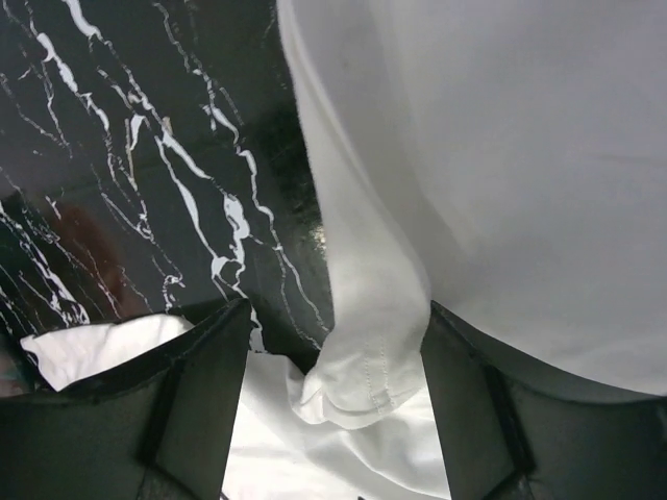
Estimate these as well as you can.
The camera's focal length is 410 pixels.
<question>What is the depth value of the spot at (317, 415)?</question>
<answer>17.7cm</answer>
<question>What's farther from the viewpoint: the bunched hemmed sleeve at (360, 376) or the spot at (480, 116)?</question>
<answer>the bunched hemmed sleeve at (360, 376)</answer>
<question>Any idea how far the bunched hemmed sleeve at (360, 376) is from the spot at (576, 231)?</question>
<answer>9.2cm</answer>
